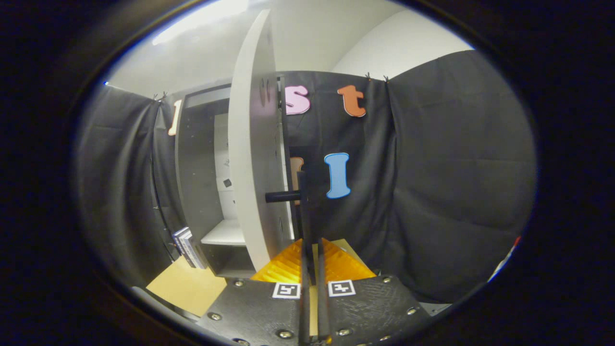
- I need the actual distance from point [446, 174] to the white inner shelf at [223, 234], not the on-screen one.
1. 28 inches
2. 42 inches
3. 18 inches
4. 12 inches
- 2. 42 inches
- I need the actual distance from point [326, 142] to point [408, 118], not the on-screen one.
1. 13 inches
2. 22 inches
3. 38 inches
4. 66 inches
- 2. 22 inches
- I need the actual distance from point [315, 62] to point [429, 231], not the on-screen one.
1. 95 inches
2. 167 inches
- 1. 95 inches
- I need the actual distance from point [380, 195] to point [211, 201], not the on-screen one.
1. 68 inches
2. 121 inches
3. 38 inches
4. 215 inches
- 3. 38 inches
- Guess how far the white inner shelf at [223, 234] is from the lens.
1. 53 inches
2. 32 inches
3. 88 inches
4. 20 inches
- 4. 20 inches
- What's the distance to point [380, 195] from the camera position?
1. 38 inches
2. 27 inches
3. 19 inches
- 1. 38 inches
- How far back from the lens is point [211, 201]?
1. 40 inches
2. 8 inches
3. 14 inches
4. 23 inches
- 4. 23 inches
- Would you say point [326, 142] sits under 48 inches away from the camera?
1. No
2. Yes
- 2. Yes
